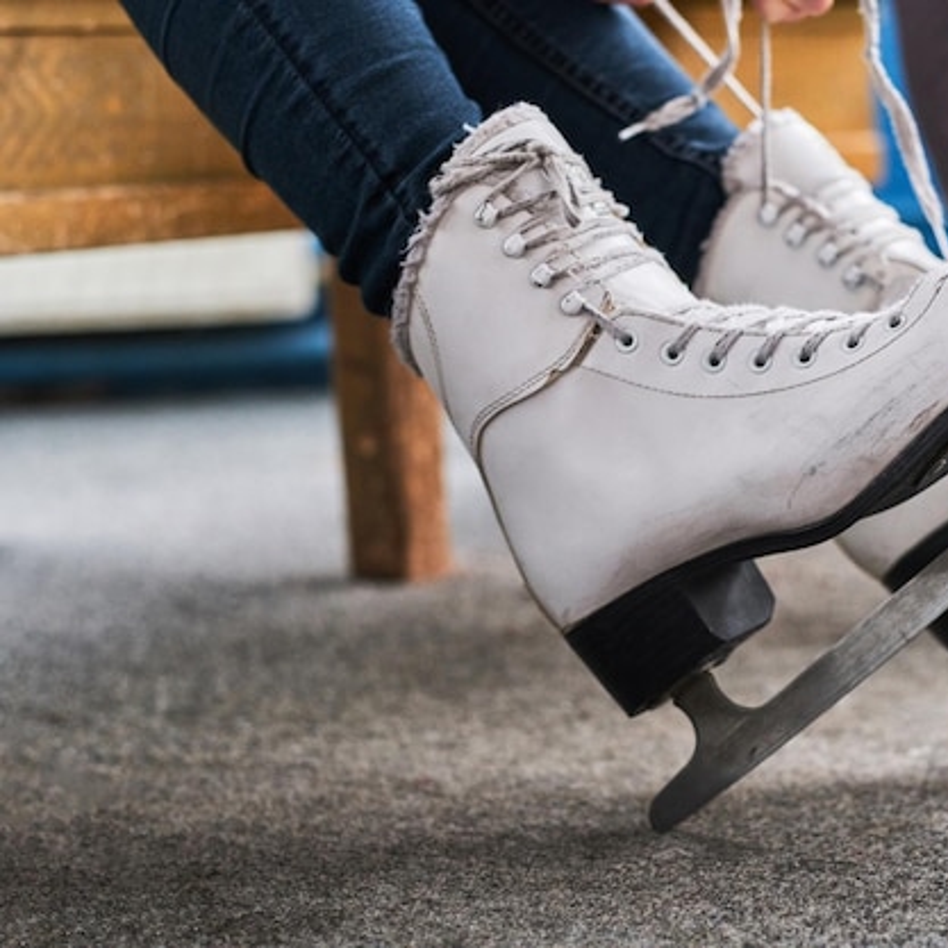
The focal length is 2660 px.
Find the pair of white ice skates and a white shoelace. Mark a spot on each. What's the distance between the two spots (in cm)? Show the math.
Pair of white ice skates: pixel (833, 408), depth ≈ 98.1 cm
White shoelace: pixel (617, 251), depth ≈ 103.2 cm
Difference across the image ≈ 10.3 cm
Depth difference = 103.2 − 98.1 = 5.1 cm
Straight-line distance = √(difference across the image² + depth difference²) = √(10.3² + 5.1²) = 11.5 cm
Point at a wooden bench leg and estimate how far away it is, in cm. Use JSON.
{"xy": [387, 451], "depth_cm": 167.4}
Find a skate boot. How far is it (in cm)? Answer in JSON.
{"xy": [687, 398], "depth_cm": 100.8}
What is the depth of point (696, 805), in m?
1.04
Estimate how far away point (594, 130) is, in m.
1.19
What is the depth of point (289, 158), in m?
1.05
